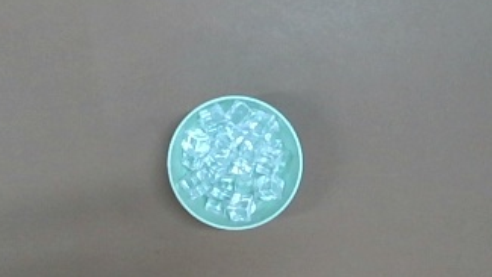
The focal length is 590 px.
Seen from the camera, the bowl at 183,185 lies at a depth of 59.5 cm.
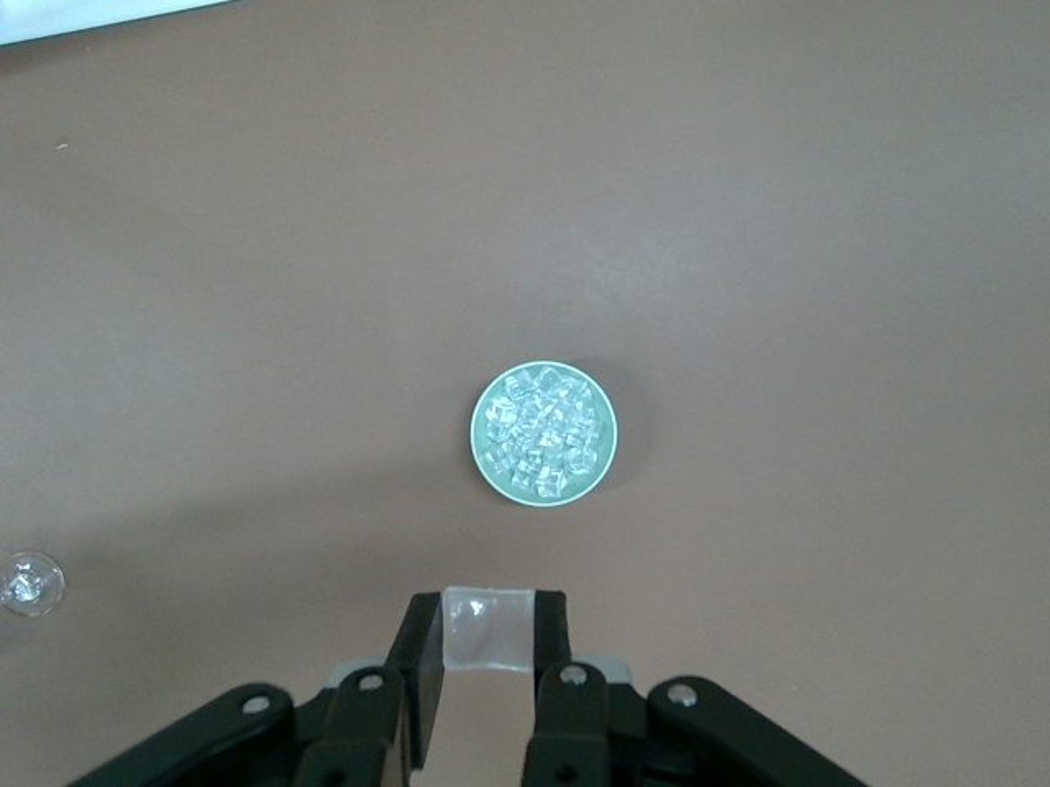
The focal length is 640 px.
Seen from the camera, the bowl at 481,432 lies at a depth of 59.6 cm.
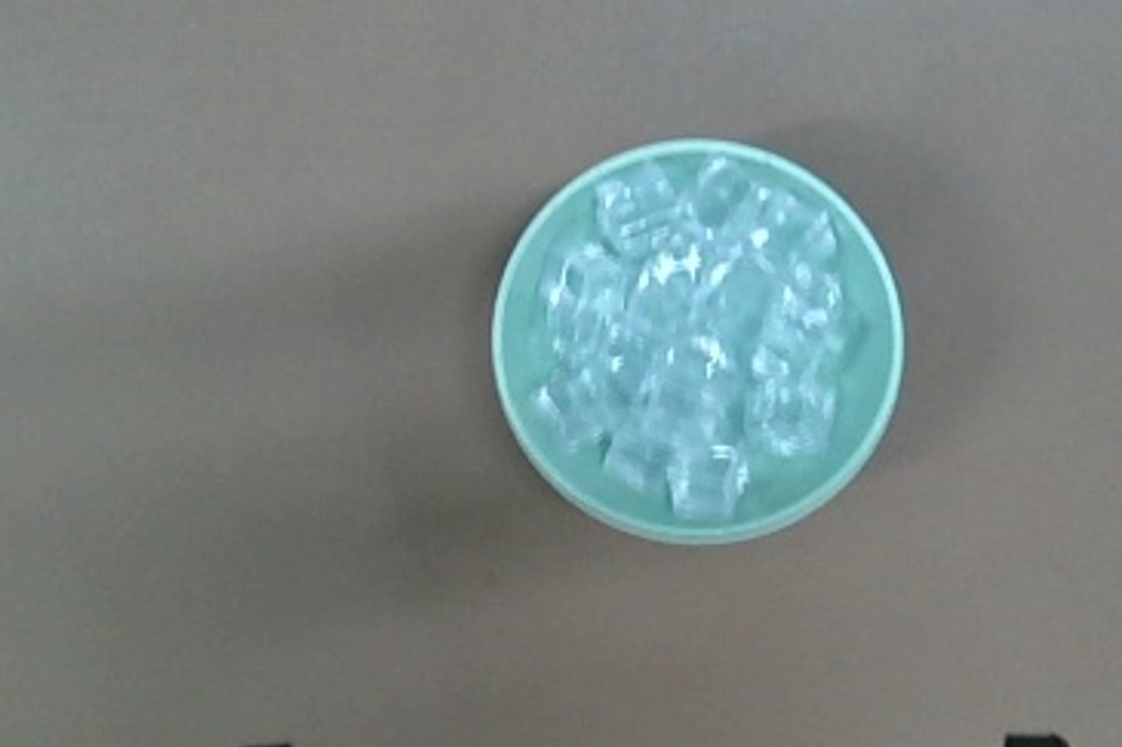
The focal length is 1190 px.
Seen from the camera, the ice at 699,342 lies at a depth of 40.6 cm.
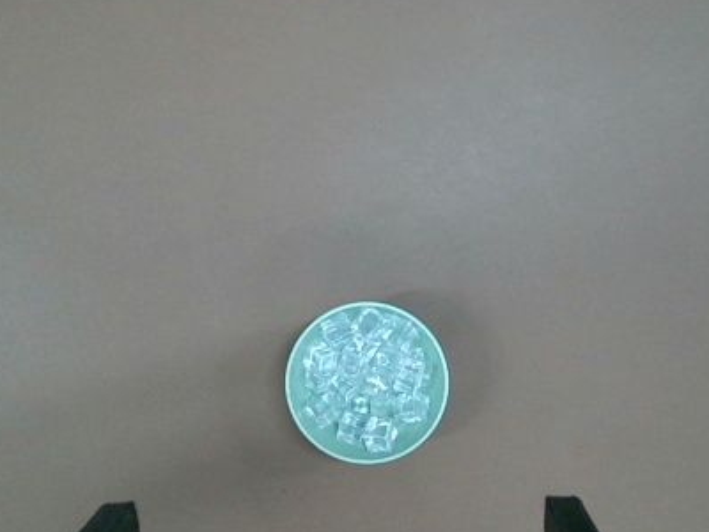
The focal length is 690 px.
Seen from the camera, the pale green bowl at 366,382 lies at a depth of 58.2 cm.
